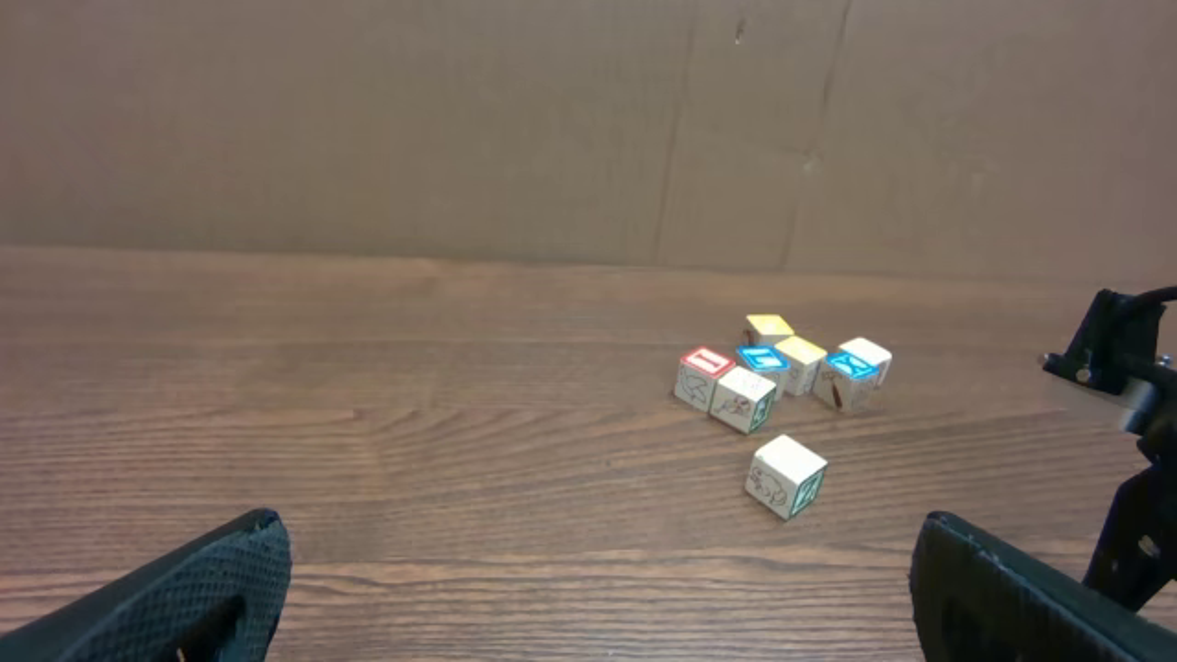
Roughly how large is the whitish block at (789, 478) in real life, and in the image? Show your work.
True size ≈ 4.2 cm
Endpoints: (757, 455), (815, 497)
Size in pixels = sqrt((815 - 757)^2 + (497 - 455)^2) = 72 px
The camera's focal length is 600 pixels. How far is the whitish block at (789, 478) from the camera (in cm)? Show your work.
Depth = focal length * true size / size in pixels = 600 * 4.2 / 72 = 35.0 cm
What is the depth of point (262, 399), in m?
0.39
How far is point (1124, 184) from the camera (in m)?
0.65
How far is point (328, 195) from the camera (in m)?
0.57
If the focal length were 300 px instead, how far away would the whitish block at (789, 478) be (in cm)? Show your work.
Depth = focal length * true size / size in pixels = 300 * 4.2 / 72 = 17.5 cm
